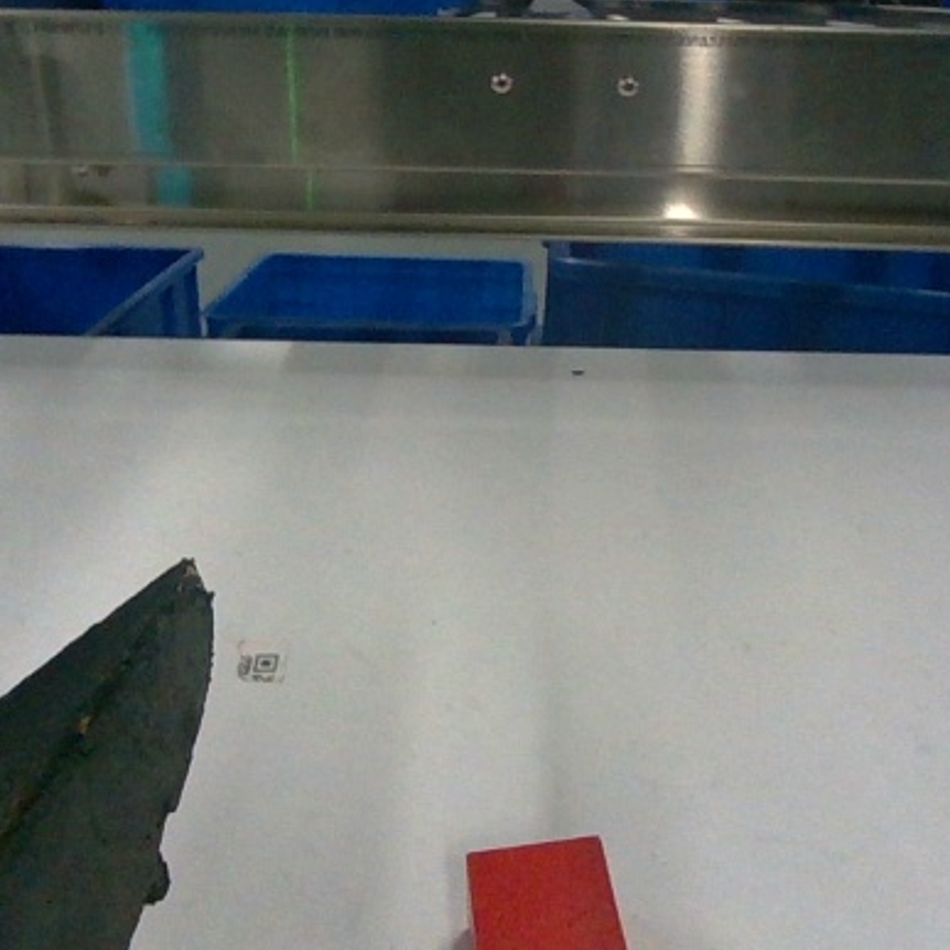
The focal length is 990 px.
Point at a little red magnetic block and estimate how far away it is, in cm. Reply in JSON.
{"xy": [543, 894], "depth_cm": 23.9}
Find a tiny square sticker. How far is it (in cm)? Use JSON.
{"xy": [258, 668], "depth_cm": 34.3}
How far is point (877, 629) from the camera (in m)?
0.369
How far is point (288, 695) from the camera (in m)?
0.333
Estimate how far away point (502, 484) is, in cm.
43.6
